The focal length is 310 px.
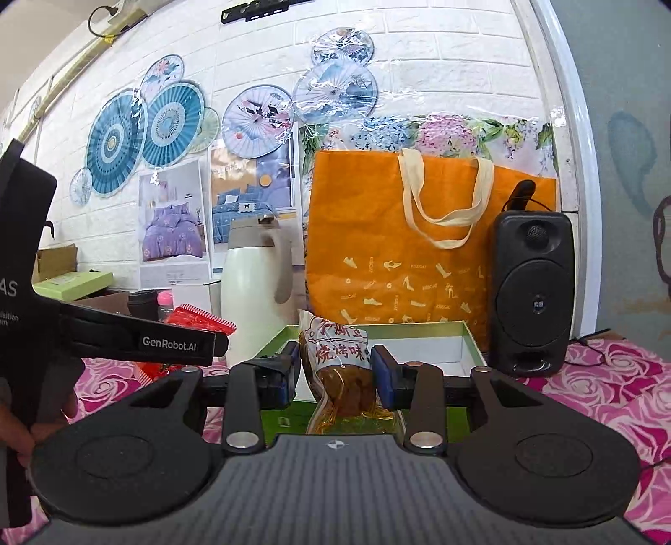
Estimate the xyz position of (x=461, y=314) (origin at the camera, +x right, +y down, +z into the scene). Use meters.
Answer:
(0.199, 0.067, 0.468)

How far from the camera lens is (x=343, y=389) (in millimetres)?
115

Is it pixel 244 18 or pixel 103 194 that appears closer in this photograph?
pixel 244 18

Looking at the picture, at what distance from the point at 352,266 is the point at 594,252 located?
1.447 ft

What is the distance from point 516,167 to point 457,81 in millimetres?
195

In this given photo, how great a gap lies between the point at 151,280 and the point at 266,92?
49.0cm

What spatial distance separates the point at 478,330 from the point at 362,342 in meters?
0.421

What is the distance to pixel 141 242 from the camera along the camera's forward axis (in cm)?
64.0

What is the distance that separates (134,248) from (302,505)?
80.1 centimetres

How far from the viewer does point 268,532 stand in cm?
3.3

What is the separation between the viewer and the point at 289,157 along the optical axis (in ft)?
1.808

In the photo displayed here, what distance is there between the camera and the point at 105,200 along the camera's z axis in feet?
2.209

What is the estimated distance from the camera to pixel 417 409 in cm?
6.8

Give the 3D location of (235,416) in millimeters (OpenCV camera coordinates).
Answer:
(-23, 33, 63)

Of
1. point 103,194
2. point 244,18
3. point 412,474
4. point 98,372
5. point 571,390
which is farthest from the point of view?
point 103,194

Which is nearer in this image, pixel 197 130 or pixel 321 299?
pixel 321 299

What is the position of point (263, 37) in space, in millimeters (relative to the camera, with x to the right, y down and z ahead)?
(-165, -526, 539)

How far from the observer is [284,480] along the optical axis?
4.5 centimetres

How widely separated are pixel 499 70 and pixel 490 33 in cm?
9.9

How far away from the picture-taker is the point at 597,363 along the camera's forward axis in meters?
0.344

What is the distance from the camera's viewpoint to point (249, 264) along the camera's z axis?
0.482m

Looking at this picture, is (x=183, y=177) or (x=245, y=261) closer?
(x=245, y=261)

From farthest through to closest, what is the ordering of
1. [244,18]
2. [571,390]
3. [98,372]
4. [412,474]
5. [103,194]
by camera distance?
[103,194] → [244,18] → [98,372] → [571,390] → [412,474]
